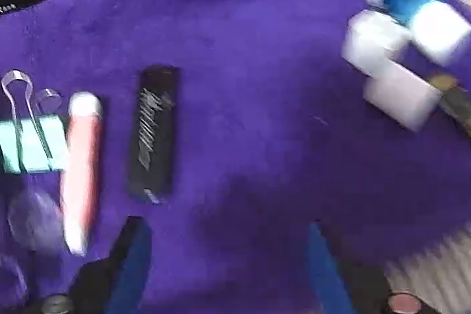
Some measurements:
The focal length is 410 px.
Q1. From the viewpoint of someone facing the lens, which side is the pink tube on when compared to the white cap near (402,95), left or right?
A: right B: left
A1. A

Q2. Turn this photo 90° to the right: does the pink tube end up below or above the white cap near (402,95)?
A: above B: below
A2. A

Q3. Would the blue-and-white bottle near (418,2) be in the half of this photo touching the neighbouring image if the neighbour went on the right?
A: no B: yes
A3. B

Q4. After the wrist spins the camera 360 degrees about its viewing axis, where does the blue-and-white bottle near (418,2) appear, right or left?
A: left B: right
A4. B

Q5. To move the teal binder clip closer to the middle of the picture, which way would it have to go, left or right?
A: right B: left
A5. A

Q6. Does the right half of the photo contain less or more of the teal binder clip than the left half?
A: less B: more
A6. A

